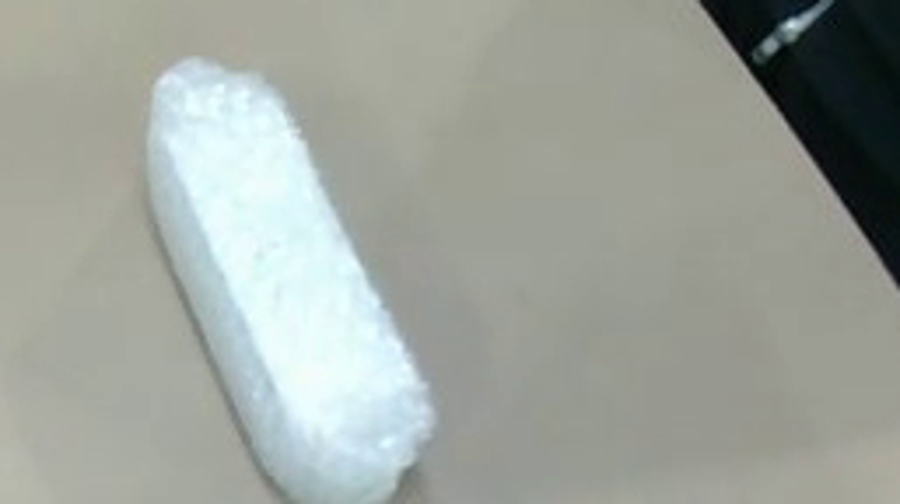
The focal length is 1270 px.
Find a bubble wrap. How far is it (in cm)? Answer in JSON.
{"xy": [302, 337], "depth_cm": 43.4}
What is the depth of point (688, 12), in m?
0.617
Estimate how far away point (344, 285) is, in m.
0.443
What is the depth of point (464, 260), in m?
0.541
